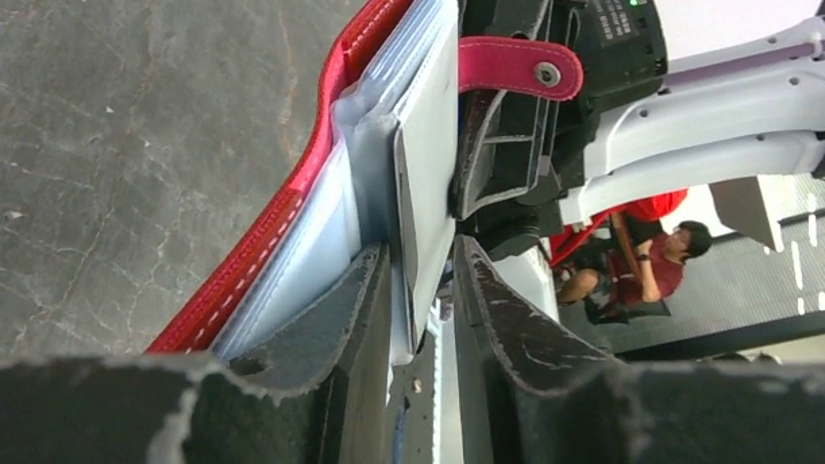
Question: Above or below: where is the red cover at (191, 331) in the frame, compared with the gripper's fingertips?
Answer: below

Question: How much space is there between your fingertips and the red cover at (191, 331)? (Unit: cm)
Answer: 6.9 cm

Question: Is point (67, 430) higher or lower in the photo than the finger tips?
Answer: lower

